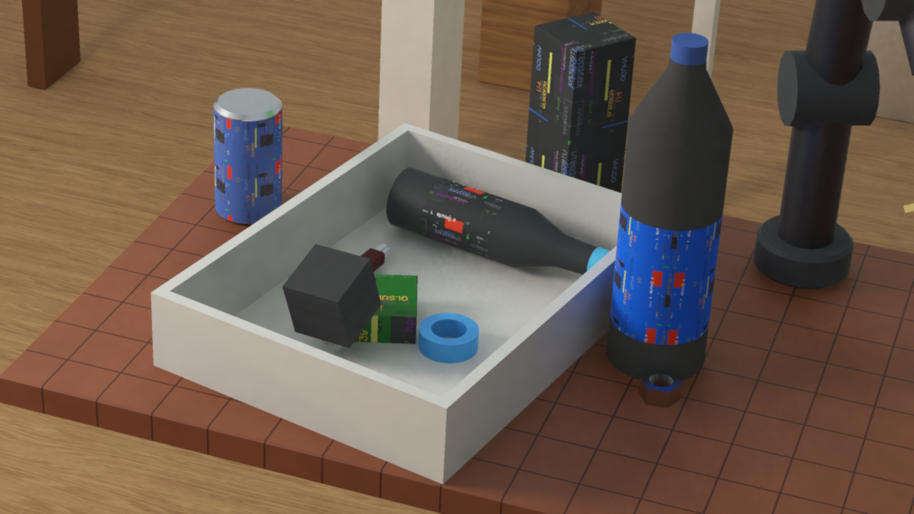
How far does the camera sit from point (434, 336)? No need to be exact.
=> 183 cm
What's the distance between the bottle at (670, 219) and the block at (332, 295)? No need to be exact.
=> 30 cm
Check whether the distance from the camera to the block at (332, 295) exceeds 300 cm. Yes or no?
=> no
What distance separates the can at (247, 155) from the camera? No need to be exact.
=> 198 cm
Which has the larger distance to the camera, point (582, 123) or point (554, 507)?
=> point (582, 123)
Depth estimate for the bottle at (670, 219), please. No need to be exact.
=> 174 cm
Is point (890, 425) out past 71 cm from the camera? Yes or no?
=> yes
